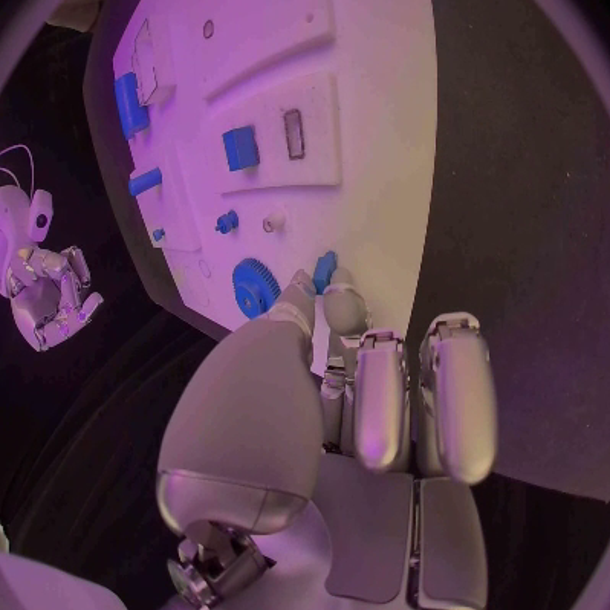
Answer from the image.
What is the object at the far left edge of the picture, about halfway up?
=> It is another robotic hand, with metallic fingers.
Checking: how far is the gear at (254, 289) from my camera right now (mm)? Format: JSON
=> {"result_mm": 191}
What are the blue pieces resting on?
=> The blue pieces are resting on a white board or table surface.
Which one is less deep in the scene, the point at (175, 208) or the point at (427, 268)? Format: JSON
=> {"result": "point at (427, 268)"}
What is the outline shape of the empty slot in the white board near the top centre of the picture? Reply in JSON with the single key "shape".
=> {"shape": "rectangle"}
